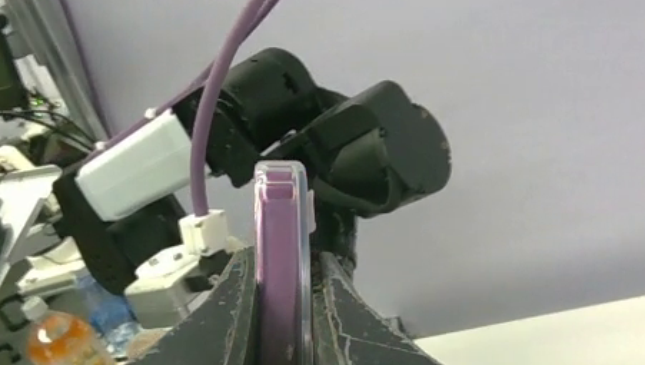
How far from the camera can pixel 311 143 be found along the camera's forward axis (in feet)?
1.21

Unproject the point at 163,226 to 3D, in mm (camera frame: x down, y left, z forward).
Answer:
(42, 150, 575)

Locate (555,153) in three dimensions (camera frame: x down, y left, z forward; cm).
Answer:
(-3.5, -28.5, 77.0)

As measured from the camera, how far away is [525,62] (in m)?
0.73

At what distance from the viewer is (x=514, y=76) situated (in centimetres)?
73.4

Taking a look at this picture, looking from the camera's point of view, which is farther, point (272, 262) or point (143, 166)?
point (143, 166)

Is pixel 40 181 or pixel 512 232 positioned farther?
pixel 512 232

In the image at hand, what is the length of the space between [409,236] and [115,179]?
459 millimetres

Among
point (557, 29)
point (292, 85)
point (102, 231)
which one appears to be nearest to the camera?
point (292, 85)

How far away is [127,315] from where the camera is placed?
1069mm

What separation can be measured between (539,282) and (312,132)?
59.6 cm

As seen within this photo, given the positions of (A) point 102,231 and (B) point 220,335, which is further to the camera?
(A) point 102,231

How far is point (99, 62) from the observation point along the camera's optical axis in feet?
2.59

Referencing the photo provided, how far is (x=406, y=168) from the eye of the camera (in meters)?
0.34

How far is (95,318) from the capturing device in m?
1.05

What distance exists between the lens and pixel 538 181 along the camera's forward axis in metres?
0.79

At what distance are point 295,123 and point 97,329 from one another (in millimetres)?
886

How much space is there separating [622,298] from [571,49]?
1.164 feet

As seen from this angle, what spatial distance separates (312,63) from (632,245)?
47.3 centimetres

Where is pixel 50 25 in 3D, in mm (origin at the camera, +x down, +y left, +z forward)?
(-197, 341, 761)

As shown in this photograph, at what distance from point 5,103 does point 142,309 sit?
0.48 metres

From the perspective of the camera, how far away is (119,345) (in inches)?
41.44

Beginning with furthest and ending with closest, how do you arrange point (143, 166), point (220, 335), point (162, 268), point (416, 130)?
point (143, 166), point (416, 130), point (162, 268), point (220, 335)
